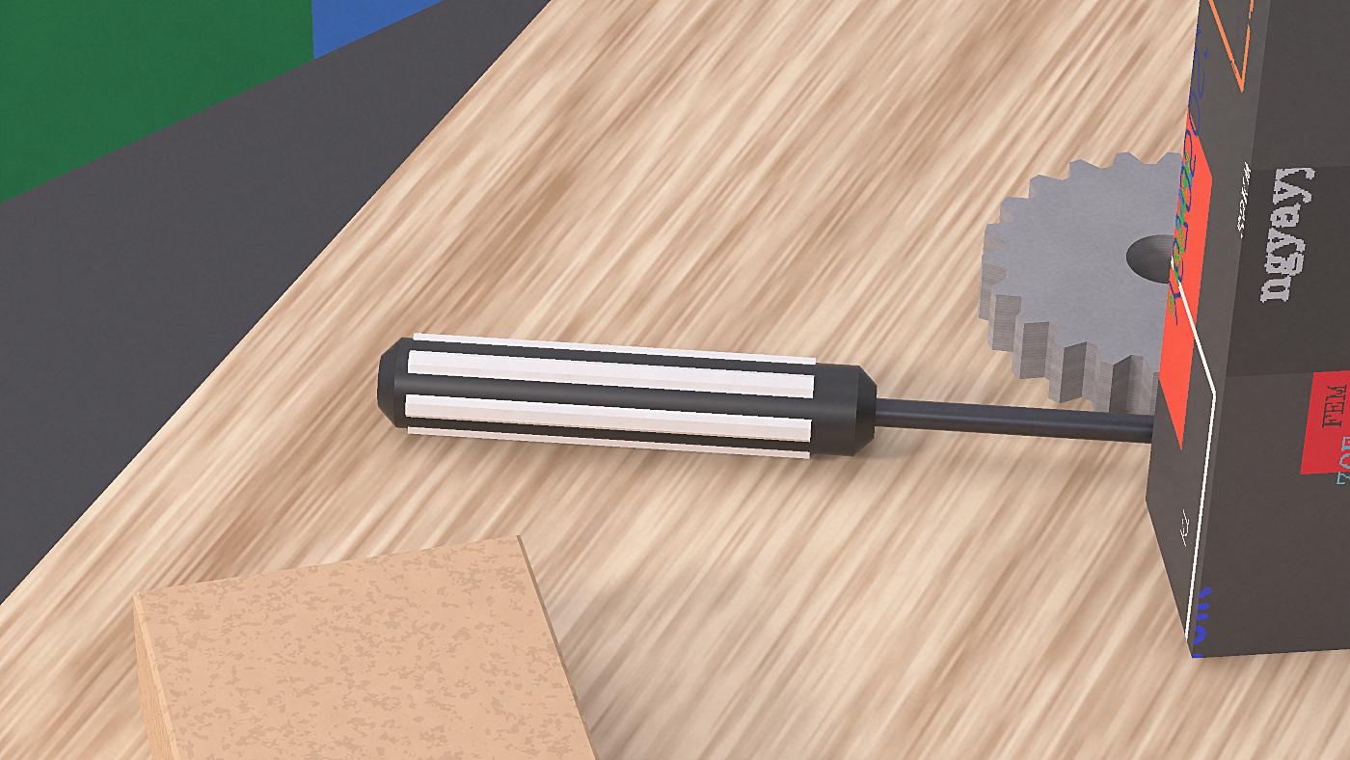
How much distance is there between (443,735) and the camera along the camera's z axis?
65.5cm

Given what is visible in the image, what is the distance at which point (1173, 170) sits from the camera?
0.786 m

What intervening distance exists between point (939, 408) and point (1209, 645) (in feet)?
0.204

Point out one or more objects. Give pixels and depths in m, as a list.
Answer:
- screwdriver [681, 399]: 0.733 m

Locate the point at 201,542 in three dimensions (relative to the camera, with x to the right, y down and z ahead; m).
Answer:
(-0.074, 0.025, 0.723)

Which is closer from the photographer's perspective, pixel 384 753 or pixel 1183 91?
pixel 384 753

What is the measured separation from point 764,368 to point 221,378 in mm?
90

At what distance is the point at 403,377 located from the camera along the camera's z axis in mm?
735

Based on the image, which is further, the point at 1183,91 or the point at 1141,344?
the point at 1183,91

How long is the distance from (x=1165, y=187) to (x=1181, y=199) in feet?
0.287

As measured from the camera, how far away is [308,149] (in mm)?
806

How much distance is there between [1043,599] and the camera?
2.350 ft

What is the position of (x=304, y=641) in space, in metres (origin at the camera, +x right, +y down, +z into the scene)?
(-0.053, 0.038, 0.669)

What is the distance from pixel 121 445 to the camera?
0.742 meters

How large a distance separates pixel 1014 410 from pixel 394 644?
120mm

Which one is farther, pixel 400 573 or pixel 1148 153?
pixel 1148 153

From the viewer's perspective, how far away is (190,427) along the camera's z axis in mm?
745

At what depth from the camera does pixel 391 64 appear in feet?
2.714
